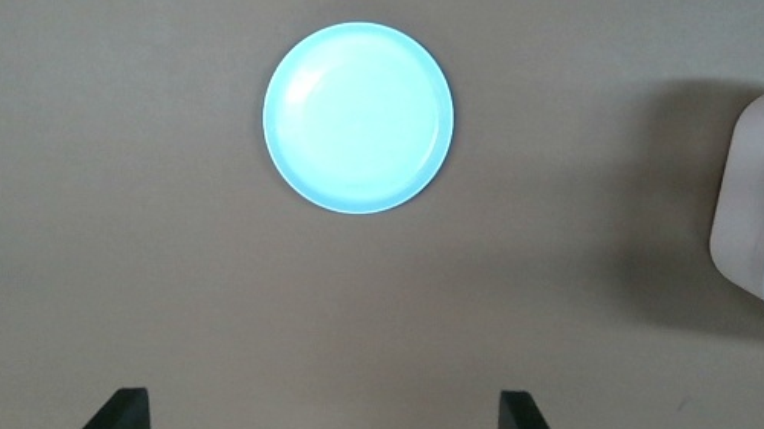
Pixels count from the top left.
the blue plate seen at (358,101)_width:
185 mm
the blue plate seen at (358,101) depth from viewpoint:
583 mm
